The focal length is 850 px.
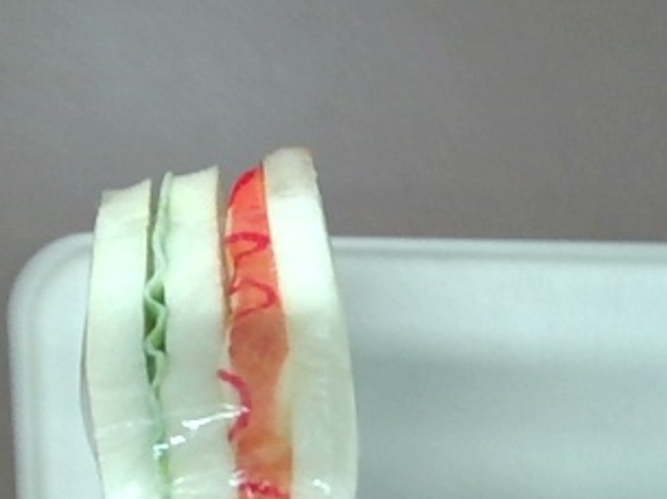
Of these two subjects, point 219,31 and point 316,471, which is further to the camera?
point 219,31

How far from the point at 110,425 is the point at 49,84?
0.215 metres

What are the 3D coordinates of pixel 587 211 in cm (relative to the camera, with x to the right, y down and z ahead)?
(9.6, -1.4, 33.2)

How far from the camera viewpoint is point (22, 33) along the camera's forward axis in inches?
12.65

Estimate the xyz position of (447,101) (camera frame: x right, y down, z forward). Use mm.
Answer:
(42, -54, 328)

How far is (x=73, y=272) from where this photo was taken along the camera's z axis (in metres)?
0.321

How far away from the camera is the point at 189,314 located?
0.151 metres

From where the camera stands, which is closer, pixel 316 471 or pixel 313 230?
pixel 316 471

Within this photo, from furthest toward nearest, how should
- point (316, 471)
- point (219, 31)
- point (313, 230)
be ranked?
point (219, 31) > point (313, 230) > point (316, 471)

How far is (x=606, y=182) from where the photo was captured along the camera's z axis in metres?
0.331

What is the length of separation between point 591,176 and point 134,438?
239 millimetres

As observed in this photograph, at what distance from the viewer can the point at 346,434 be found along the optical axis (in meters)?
0.140

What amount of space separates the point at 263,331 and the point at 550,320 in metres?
0.206

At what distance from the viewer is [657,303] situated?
332mm

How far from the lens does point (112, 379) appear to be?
0.144 meters

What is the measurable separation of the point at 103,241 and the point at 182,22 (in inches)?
7.18

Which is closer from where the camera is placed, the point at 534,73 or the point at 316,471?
the point at 316,471

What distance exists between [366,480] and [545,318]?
0.310 ft

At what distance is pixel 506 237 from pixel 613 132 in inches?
2.16

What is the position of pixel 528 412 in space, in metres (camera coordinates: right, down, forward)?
(0.076, 0.064, 0.332)

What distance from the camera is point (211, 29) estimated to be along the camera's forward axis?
0.324 metres

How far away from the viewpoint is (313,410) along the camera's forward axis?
0.141 metres

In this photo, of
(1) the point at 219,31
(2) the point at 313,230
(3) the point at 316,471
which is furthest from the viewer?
(1) the point at 219,31
